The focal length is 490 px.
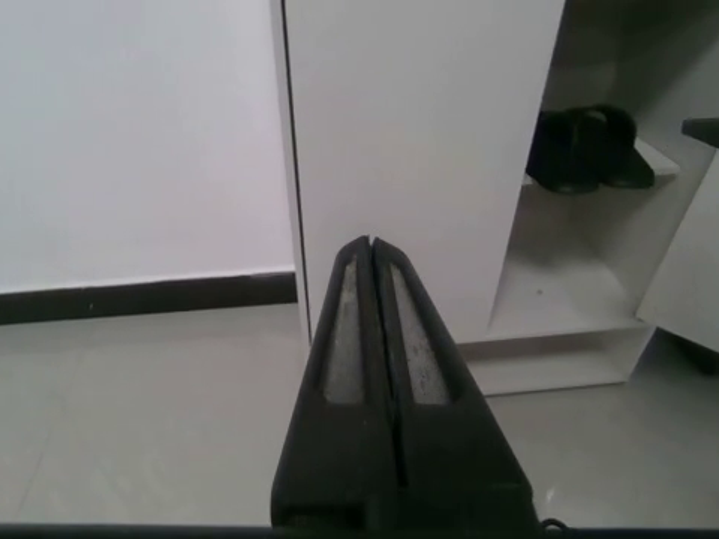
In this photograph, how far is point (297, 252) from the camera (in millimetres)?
433

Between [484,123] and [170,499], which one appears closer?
[484,123]

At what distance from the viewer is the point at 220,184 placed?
0.60 meters

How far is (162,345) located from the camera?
2.146ft

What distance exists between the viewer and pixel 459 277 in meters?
0.48

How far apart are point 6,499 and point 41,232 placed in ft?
1.05

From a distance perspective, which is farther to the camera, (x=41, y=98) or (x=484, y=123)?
(x=41, y=98)

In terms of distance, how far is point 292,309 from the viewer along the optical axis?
0.71m

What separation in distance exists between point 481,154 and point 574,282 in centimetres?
28.3

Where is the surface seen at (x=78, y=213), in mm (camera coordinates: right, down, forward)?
(-359, -72, 597)

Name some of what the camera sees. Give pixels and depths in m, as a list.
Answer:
- floor (78, 419): 0.571 m

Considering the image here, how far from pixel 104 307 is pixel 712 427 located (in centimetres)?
80.0

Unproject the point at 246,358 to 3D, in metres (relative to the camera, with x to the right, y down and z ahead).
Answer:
(-0.153, 0.119, 0.643)

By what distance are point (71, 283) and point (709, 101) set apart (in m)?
0.76

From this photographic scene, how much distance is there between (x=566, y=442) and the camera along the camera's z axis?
22.87 inches

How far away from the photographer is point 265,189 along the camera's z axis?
24.29 inches

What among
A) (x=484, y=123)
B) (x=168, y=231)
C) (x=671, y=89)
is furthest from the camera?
(x=168, y=231)

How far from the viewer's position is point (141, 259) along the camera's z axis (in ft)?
2.12
